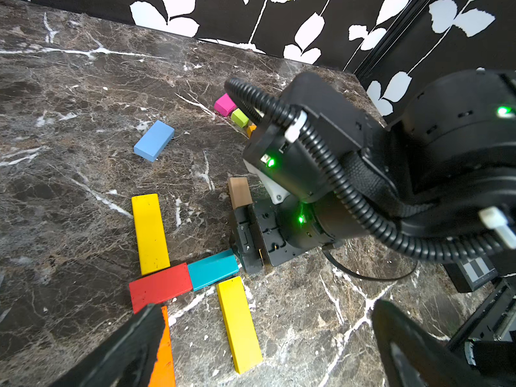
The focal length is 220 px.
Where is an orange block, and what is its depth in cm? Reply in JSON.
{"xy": [165, 362], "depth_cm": 21.3}
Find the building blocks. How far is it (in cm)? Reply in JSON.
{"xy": [169, 284], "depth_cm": 24.1}
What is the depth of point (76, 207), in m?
0.25
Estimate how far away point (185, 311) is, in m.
0.25
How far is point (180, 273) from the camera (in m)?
0.25
